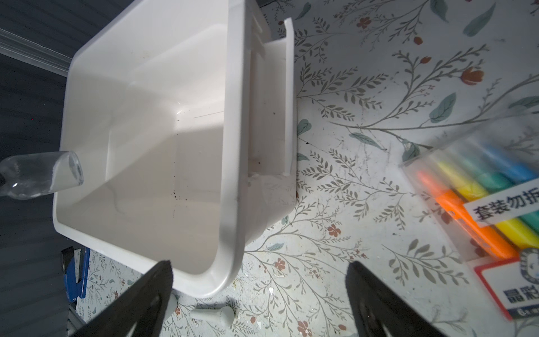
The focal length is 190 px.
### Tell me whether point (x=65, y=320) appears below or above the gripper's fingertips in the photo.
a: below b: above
a: below

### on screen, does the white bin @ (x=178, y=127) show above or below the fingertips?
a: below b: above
b: above

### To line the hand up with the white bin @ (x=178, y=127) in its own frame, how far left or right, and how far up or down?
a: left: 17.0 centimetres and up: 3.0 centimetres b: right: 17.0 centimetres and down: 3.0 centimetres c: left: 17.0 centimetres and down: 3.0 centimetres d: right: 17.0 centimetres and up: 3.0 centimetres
c: left: 17.0 centimetres and down: 3.0 centimetres

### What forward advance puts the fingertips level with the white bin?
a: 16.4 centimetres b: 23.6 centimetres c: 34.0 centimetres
c: 34.0 centimetres

